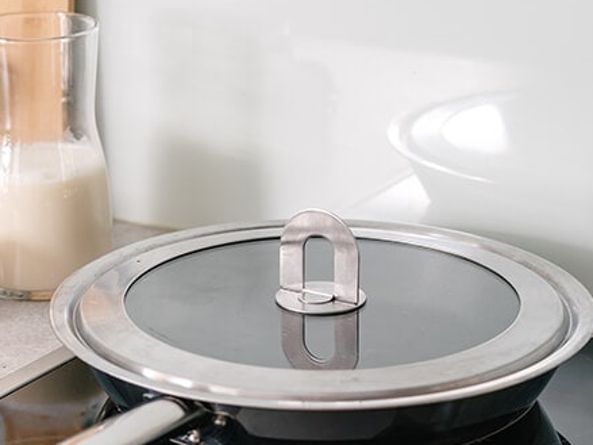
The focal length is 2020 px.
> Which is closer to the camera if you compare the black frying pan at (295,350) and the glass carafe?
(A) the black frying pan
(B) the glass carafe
A
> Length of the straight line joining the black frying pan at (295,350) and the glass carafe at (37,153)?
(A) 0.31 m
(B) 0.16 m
A
